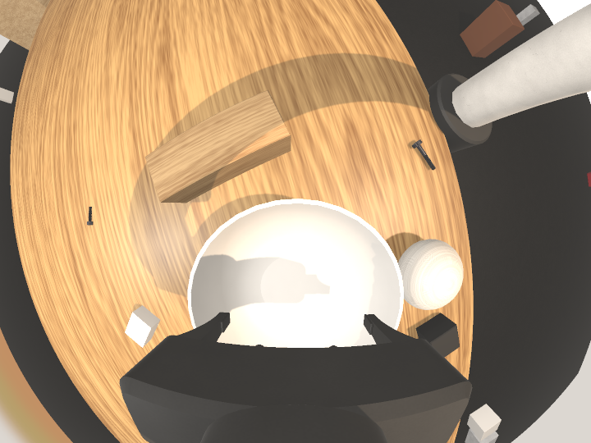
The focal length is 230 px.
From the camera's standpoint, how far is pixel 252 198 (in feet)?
0.71

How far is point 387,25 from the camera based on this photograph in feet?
0.67

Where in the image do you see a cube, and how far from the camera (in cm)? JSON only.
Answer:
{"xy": [440, 334], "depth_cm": 19.6}

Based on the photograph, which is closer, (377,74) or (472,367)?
(377,74)

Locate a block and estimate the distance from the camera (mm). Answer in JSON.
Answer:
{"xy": [219, 149], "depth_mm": 163}

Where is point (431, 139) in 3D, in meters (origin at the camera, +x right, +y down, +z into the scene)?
(0.148, -0.090, 0.216)

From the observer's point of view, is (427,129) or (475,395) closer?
(427,129)

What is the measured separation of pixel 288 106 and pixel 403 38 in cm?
138.3

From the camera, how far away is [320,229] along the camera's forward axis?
0.645 feet

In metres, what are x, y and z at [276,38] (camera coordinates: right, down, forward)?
(-0.022, -0.205, 0.206)

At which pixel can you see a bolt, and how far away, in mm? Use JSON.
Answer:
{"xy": [423, 153], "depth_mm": 209}

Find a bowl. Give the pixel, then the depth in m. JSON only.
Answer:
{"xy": [295, 277], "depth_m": 0.219}

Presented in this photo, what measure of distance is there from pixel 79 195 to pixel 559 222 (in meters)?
2.65

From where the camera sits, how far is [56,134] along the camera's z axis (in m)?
0.21

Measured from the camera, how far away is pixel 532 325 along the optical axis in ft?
3.67

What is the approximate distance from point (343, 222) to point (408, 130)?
0.13 m

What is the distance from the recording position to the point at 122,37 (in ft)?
0.65

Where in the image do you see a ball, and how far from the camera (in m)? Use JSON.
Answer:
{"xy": [430, 274], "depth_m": 0.163}

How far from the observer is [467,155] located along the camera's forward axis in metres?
1.02

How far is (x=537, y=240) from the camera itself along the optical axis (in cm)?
106.9

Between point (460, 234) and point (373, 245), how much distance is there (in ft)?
0.45

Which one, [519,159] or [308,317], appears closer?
[308,317]
